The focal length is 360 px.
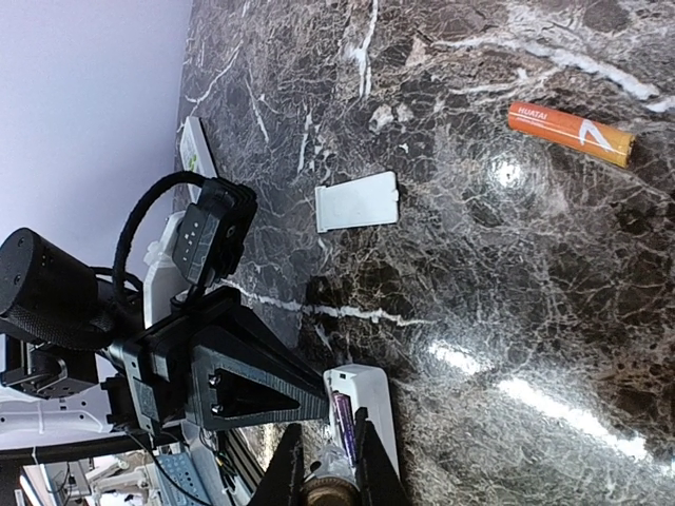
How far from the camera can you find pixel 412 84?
0.481ft

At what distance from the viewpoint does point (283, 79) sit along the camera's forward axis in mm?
241

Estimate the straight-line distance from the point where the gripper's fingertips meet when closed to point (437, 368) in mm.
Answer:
71

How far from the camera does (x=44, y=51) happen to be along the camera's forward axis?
41.2 centimetres

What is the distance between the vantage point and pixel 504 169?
116mm

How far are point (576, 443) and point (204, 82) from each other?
49.1cm

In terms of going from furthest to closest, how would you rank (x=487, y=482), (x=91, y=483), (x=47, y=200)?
(x=91, y=483) > (x=47, y=200) > (x=487, y=482)

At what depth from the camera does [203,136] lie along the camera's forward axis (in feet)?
1.305

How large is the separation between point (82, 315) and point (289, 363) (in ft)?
0.437

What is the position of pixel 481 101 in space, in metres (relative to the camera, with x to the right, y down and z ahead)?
(0.058, -0.058, 0.121)

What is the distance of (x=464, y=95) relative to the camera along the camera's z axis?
0.126m

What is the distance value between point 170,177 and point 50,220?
51.5 cm

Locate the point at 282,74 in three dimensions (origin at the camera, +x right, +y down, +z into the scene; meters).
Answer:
(-0.033, -0.132, 0.242)

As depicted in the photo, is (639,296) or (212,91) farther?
(212,91)

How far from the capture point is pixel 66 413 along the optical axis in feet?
1.112

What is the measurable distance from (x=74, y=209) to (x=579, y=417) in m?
0.682

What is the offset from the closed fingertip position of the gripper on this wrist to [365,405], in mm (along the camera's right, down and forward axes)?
(18, 20, 67)

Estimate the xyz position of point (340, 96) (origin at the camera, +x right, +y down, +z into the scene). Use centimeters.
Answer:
(0.7, -8.8, 19.0)

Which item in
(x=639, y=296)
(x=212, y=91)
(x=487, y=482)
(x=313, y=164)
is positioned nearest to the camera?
(x=639, y=296)

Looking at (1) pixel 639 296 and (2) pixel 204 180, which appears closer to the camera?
(1) pixel 639 296

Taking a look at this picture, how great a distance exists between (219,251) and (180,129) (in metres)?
0.436

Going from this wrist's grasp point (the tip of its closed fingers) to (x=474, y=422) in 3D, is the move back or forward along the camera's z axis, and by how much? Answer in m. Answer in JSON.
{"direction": "forward", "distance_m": 0.037}

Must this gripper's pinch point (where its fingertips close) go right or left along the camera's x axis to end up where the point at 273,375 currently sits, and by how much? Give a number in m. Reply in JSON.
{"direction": "left", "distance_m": 0.028}

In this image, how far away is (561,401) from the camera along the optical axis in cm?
10.0

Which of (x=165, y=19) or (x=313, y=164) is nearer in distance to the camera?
(x=313, y=164)

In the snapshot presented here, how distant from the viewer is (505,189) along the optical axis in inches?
4.60

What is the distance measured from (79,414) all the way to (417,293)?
44.3cm
